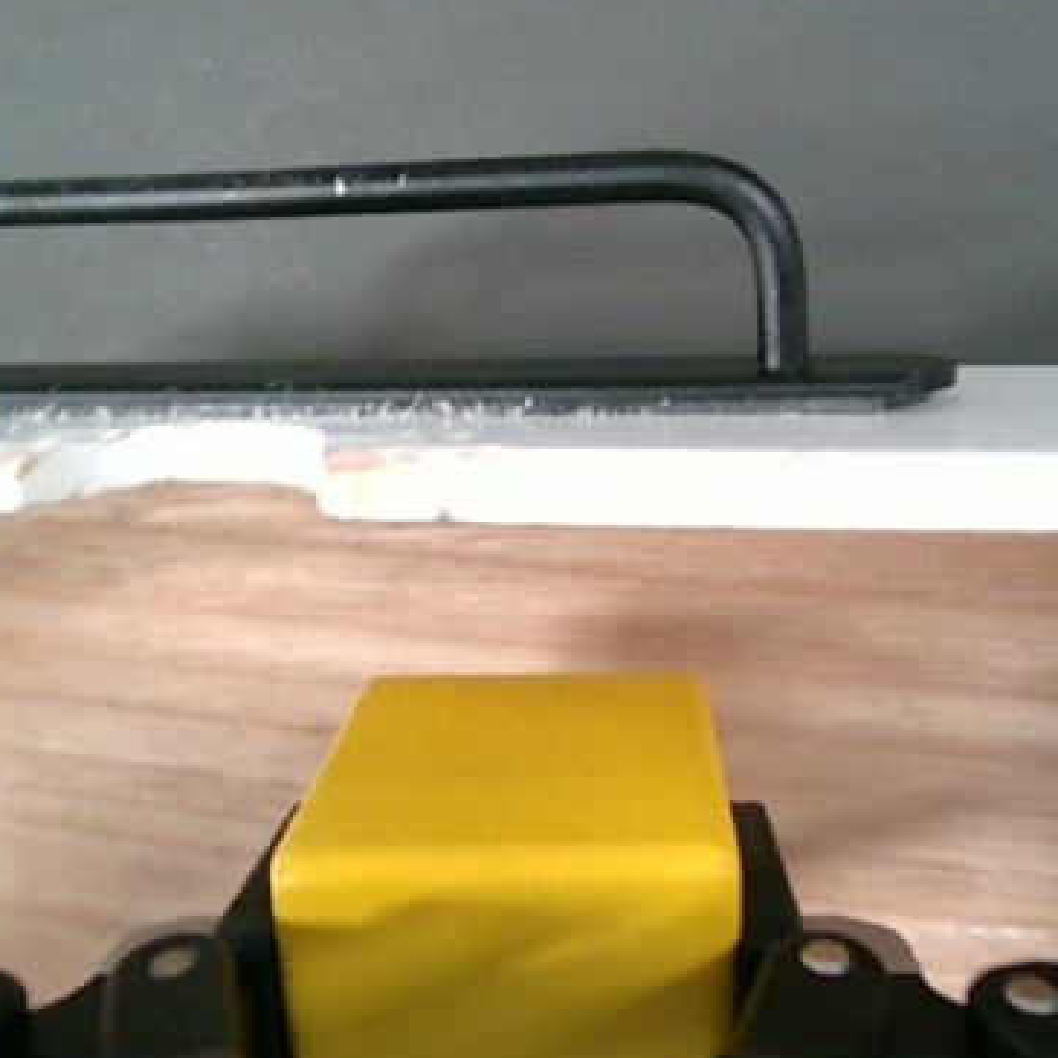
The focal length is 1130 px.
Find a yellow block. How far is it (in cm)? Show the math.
Pixel: (502, 882)
Opposite edges: (276, 923), (737, 923)
Size in the image = 737 - 276 = 461 px
Actual size ~ 4.9 cm
Depth = focal length * actual size / size in the image = 1130 * 4.9 / 461 = 12.0 cm
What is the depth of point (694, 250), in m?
0.299
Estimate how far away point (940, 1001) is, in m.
0.113
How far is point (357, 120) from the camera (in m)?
0.302
